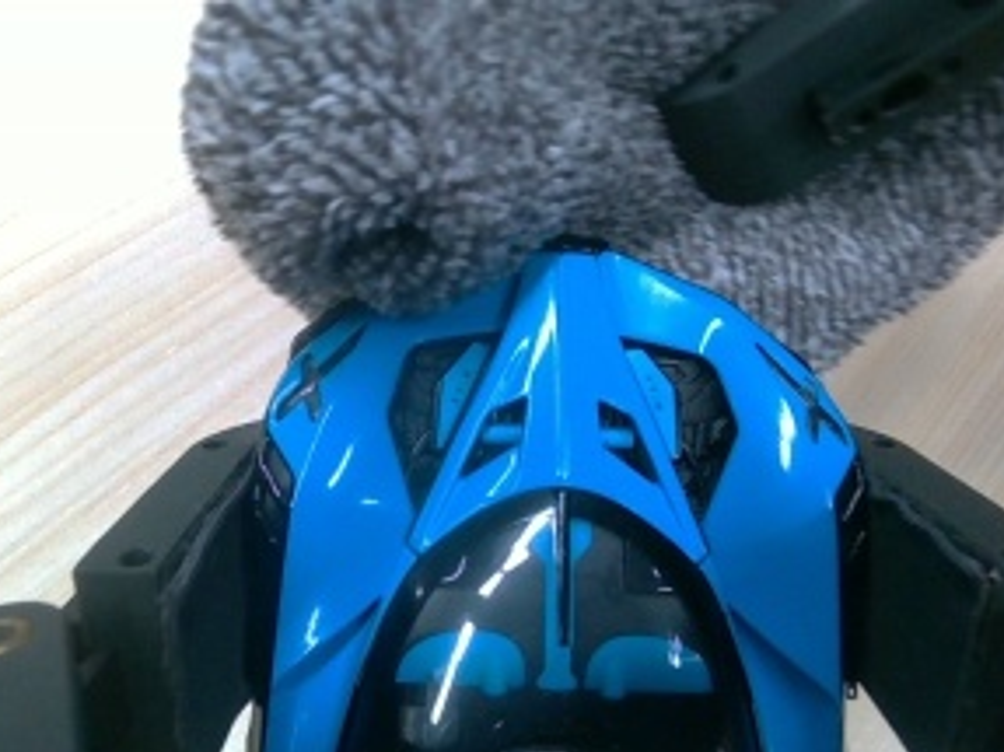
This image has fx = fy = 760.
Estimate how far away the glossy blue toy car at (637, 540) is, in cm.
7.3
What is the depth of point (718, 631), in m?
0.070
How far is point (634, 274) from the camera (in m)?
0.078
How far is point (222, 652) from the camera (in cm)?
7.4
